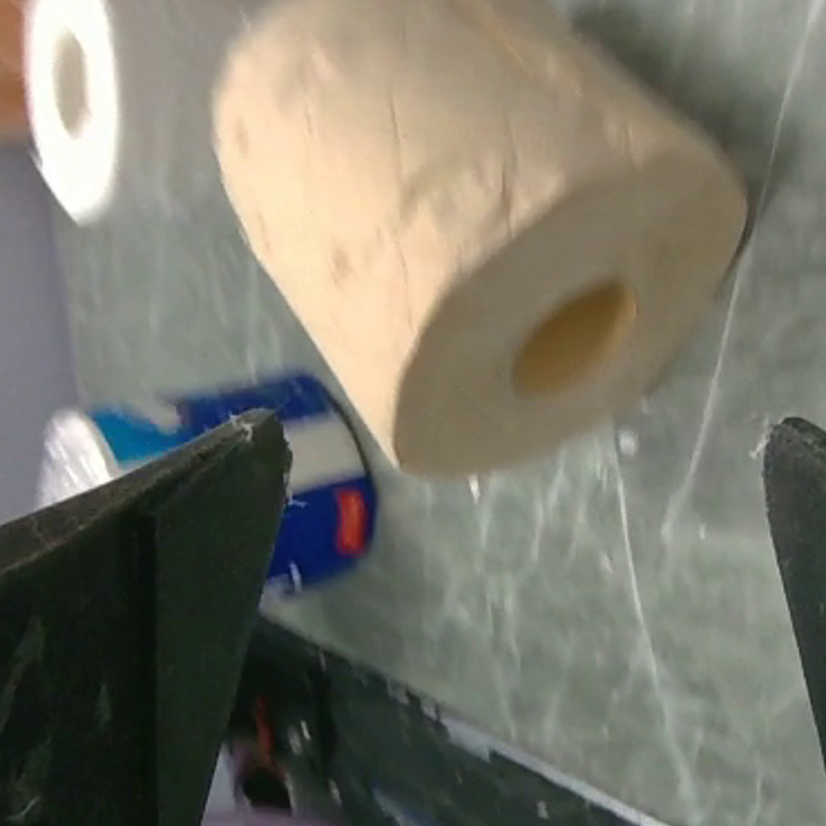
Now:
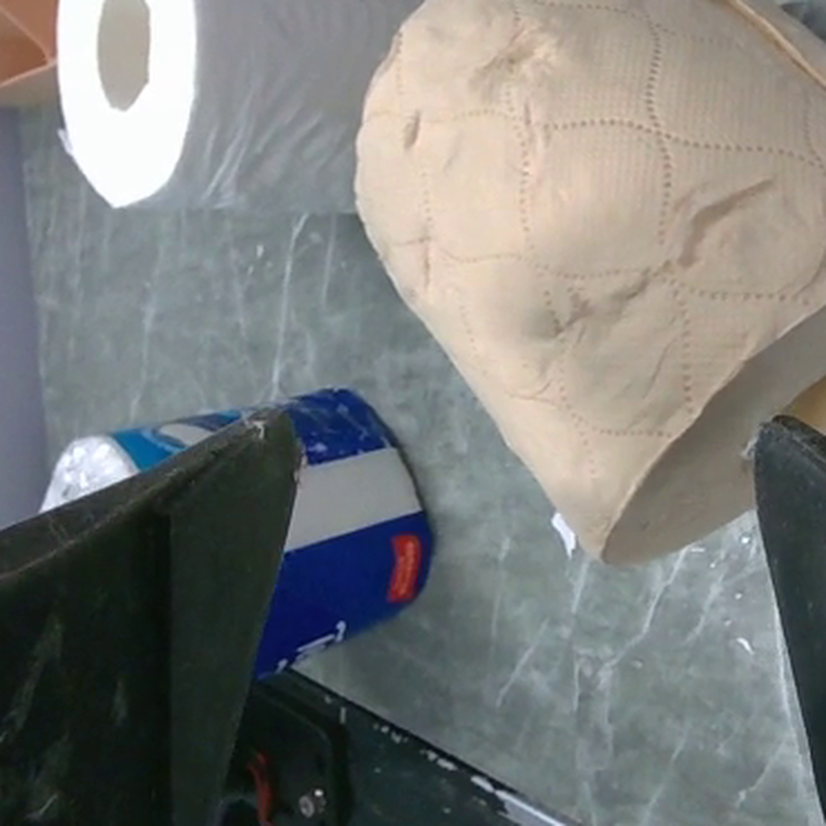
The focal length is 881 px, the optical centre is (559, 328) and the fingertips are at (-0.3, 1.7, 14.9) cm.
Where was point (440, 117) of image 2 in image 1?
[260, 128]
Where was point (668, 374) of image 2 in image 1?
[399, 311]
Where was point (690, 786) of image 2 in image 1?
[579, 692]
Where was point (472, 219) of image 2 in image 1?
[284, 207]
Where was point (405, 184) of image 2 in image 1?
[245, 183]
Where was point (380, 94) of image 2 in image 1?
[225, 113]
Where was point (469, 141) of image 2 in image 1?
[277, 146]
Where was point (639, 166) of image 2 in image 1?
[381, 156]
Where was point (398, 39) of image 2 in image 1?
[232, 68]
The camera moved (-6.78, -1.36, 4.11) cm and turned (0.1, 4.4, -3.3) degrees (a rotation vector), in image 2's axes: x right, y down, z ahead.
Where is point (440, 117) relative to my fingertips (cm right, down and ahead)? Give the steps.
In image 1: (260, 128)
Lens distortion: small
Without the rotation = (260, 128) rotated by (-0.1, -4.4, 3.3) degrees = (195, 104)
Disparity in x = 195 - 440 = -245 px
Pixels from centre = 195 - 559 = -364 px
Depth = (focal length × move right - pixels from centre × move ahead) / disparity = (881 × (-6.78) - (-364) × 4.11) / (-245) = (-5973.18 - (-1496.04)) / (-245) = -4477.14 / (-245) = 18.3 cm
Right of the camera = (x - centre x) × depth / focal length = (440 - 559) × 18.3 / 881 = -2.5 cm
Down from the camera = (y - centre y) × depth / focal length = (117 - 328) × 18.3 / 881 = -4.4 cm
From the fingertips = (right, down, depth) - fingertips = (-2.5, -4.4, 18.3) - (-0.3, 1.7, 14.9) = (-2.2, -6.1, 3.4) cm
Is that point where the fingertips would close? no
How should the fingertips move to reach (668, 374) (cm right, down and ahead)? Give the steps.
In image 1: (399, 311)
Lens distortion: small
Without the rotation = (399, 311) rotated by (-0.1, -4.4, 3.3) degrees = (329, 301)
Disparity in x = 329 - 668 = -339 px
Pixels from centre = 329 - 559 = -230 px
Depth = (focal length × move right - pixels from centre × move ahead) / disparity = (881 × (-6.78) - (-230) × 4.11) / (-339) = (-5973.18 - (-945.3)) / (-339) = -5027.88 / (-339) = 14.8 cm
Right of the camera = (x - centre x) × depth / focal length = (668 - 559) × 14.8 / 881 = 1.8 cm
Down from the camera = (y - centre y) × depth / focal length = (374 - 328) × 14.8 / 881 = 0.8 cm
From the fingertips = (right, down, depth) - fingertips = (1.8, 0.8, 14.8) - (-0.3, 1.7, 14.9) = (2.1, -0.9, -0.1) cm
Is that point where the fingertips would close? maybe
